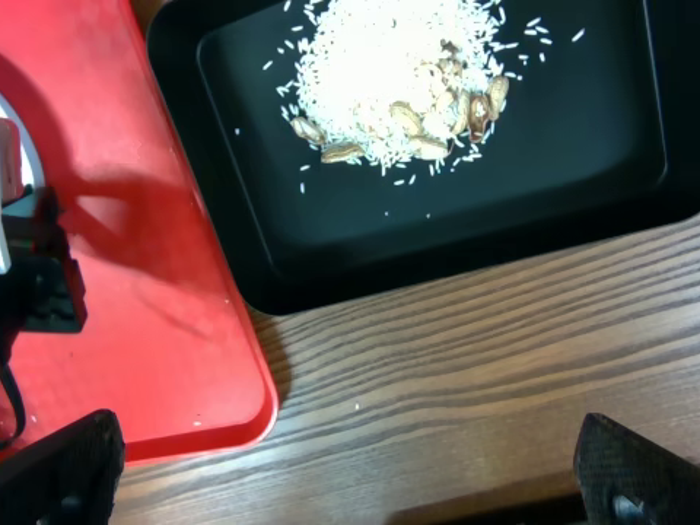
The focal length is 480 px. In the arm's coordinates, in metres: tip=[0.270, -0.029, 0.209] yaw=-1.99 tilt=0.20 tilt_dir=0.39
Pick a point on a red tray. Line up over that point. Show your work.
Red tray: pixel (164, 363)
Spot straight below the gripper: (400, 219)
Error right in the picture ≈ -0.179 m
Error up in the picture ≈ -0.121 m
Picture right, in the arm's axes = (cos(yaw), sin(yaw)) = (cos(-1.99), sin(-1.99)) = (-0.407, -0.913)
Picture up, in the arm's axes = (-sin(yaw), cos(yaw)) = (0.913, -0.407)
Move = error right × picture right + error up × picture up = -0.179 × (-0.407, -0.913) + (-0.121) × (0.913, -0.407) = (-0.038, 0.213) m
New position = tip + move = (0.270, -0.029) + (-0.038, 0.213) = (0.232, 0.184) m
Distance to move = √((-0.038)² + 0.213²) = 0.216 m
Lined up before moving (within 0.02 m)? 0.216 ≥ 0.02, so no
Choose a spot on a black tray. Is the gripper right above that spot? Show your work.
Black tray: pixel (604, 165)
Spot straight below the gripper: (400, 219)
Error right in the picture ≈ 0.116 m
Error up in the picture ≈ 0.037 m
Picture right, in the arm's axes = (cos(yaw), sin(yaw)) = (cos(-1.99), sin(-1.99)) = (-0.407, -0.913)
Picture up, in the arm's axes = (-sin(yaw), cos(yaw)) = (0.913, -0.407)
Move = error right × picture right + error up × picture up = 0.116 × (-0.407, -0.913) + 0.037 × (0.913, -0.407) = (-0.013, -0.121) m
New position = tip + move = (0.270, -0.029) + (-0.013, -0.121) = (0.257, -0.150) m
Distance to move = √((-0.013)² + (-0.121)²) = 0.122 m
Lined up (within 0.02 m)? 0.122 ≥ 0.02, so no
